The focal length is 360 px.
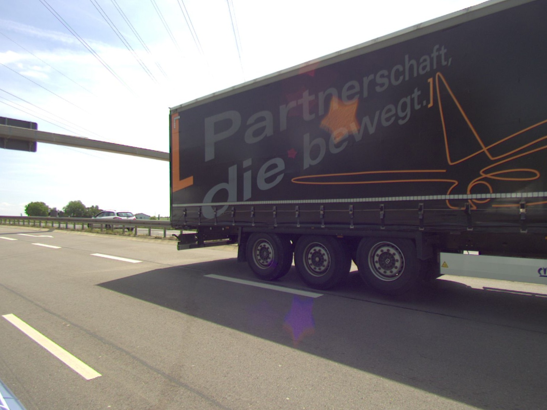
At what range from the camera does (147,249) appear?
1302 centimetres

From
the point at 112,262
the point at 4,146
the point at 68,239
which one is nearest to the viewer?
the point at 112,262

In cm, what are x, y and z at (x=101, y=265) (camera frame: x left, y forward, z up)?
(454, 961, -156)

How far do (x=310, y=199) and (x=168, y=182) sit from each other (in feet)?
14.5

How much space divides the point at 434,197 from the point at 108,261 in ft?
29.0

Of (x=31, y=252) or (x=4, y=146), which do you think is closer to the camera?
(x=31, y=252)

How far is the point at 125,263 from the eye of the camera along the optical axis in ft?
32.3

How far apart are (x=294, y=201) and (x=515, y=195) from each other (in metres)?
3.38

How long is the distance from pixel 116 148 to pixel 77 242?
1343 cm

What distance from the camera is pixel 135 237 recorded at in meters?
17.2

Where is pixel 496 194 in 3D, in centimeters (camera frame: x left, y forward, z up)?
(-276, 443, 12)

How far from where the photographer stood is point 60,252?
41.4 feet

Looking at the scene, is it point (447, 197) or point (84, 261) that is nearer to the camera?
point (447, 197)

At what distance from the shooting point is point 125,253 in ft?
39.7

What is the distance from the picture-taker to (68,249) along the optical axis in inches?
543

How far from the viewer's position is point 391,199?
17.4 ft

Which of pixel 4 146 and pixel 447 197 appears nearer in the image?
pixel 447 197

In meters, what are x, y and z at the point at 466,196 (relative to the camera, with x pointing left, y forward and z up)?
(-2.51, 4.65, 0.11)

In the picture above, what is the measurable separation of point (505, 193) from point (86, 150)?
2881 cm

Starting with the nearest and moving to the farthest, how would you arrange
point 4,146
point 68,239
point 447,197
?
1. point 447,197
2. point 68,239
3. point 4,146

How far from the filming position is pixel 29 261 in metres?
10.5

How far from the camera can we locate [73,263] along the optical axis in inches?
397

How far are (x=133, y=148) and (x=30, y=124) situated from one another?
6918 mm
